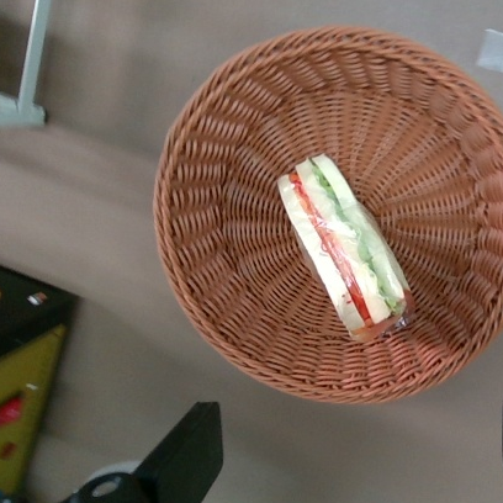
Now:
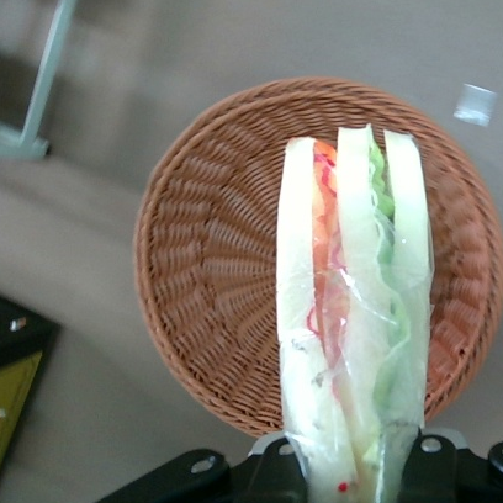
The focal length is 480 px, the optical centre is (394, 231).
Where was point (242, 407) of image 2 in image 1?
[276, 366]
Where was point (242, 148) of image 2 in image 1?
[258, 105]
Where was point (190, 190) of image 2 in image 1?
[207, 151]
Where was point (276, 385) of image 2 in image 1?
[306, 343]
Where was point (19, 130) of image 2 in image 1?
[13, 95]
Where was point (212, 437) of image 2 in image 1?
[243, 396]
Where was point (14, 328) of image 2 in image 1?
[35, 302]
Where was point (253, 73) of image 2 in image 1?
[261, 24]
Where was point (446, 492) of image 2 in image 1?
on the gripper
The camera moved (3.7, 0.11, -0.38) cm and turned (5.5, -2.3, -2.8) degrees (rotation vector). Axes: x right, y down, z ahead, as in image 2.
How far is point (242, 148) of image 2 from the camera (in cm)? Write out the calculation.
Same point in image 1: (258, 105)
Lens distortion: small
With the camera's turn undone = (258, 105) rotated by (-5.5, 2.3, 2.8) degrees = (286, 148)
Parallax in x = 286 - 242 = 44 px
Pixels from centre = 286 - 394 = -108 px
Depth = (focal length * move right - pixels from centre * move ahead) / parallax = (480 * 3.7 - (-108) * (-0.38)) / 44 = (1776 - 41.04) / 44 = 1734.96 / 44 = 39.4 cm
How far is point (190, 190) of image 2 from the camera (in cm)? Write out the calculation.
Same point in image 1: (207, 151)
Lens distortion: small
With the camera's turn undone = (207, 151) rotated by (-5.5, 2.3, 2.8) degrees = (234, 190)
Parallax in x = 234 - 190 = 44 px
Pixels from centre = 234 - 394 = -160 px
Depth = (focal length * move right - pixels from centre * move ahead) / parallax = (480 * 3.7 - (-160) * (-0.38)) / 44 = (1776 - 60.8) / 44 = 1715.2 / 44 = 39.0 cm
